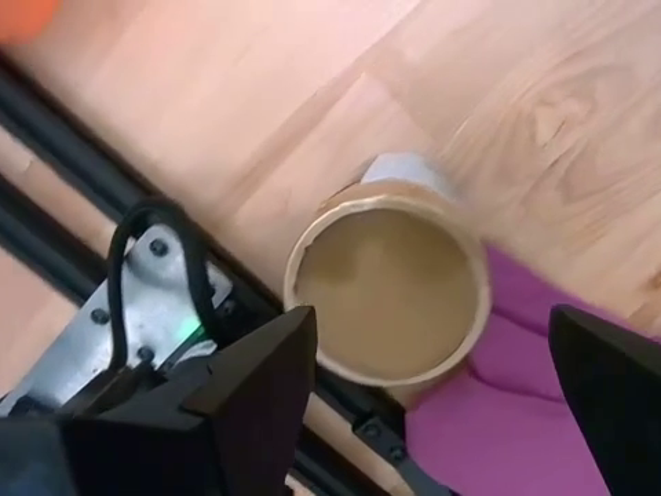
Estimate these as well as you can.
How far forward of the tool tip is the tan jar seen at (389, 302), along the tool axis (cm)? 2.1 centimeters
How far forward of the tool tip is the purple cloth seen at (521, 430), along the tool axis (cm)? 8.8 centimeters
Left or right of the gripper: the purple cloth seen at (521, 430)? right
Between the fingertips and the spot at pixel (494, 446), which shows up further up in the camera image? the fingertips
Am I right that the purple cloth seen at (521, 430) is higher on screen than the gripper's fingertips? no
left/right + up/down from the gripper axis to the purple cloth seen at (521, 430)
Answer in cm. right by 5.9 centimeters / down by 10.9 centimeters
